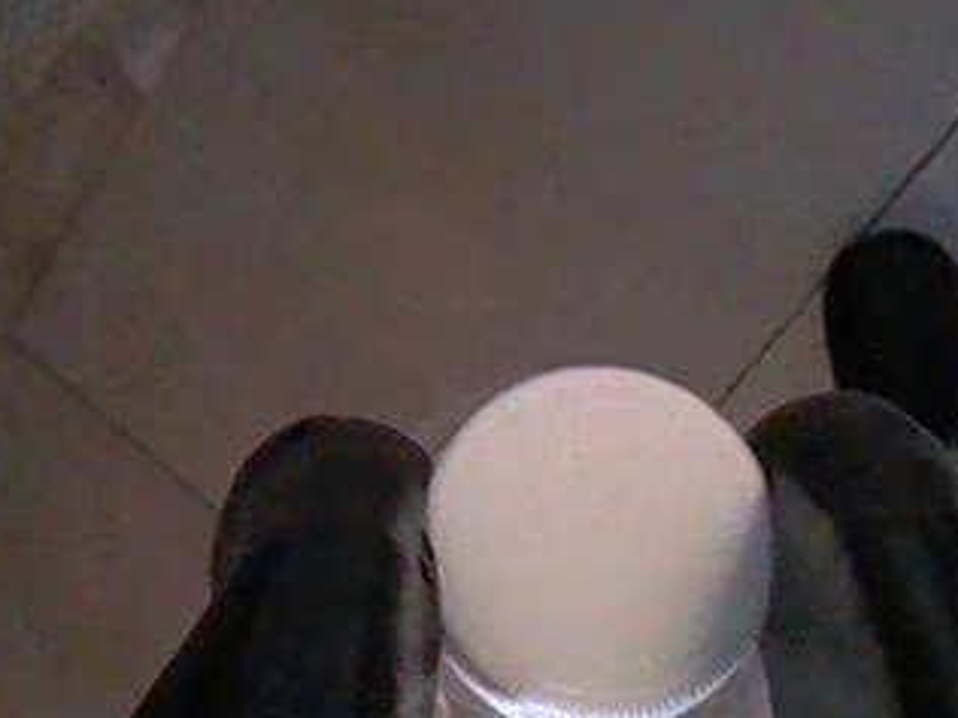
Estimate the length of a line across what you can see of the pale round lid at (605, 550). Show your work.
Physical size ≈ 2.5 cm
Edge pixels: (439, 577), (769, 524)
Apparent size = √((769 - 439)² + (577 - 524)²) = 334 px
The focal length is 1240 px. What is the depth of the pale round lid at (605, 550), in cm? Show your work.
Distance from the camera = focal length × physical size / apparent size = 1240 × 2.5 / 334 = 9.3 cm
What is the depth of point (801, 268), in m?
0.616
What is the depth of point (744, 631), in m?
0.093
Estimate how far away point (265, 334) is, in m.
0.703
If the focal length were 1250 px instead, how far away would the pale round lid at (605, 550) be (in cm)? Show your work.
Distance from the camera = focal length × physical size / apparent size = 1250 × 2.5 / 334 = 9.4 cm
